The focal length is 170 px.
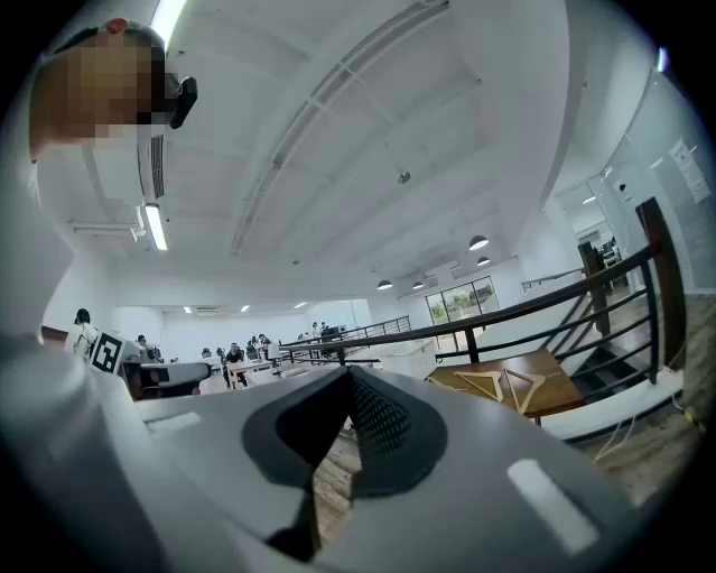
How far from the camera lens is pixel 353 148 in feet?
7.121

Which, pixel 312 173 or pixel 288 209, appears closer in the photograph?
pixel 312 173

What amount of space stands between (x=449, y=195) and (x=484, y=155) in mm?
1266

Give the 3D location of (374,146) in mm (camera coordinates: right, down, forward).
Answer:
(278, -2192, 2192)

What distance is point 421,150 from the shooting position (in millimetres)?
2363

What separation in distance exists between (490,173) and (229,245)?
6.305 meters

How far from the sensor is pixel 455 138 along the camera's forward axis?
2.111 m

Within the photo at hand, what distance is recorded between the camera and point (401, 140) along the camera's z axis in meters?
2.145

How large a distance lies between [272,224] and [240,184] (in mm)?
1381

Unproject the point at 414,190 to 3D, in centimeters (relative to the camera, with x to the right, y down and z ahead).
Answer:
(123.3, -209.8, 330.7)

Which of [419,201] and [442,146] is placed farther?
[419,201]

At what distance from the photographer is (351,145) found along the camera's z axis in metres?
2.109

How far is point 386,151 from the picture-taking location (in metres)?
2.322

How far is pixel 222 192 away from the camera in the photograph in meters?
2.085

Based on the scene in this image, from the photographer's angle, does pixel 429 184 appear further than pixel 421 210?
No

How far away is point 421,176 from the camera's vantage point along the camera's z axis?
2.967 metres

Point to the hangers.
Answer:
[491, 385]

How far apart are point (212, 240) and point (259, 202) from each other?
68.23 inches
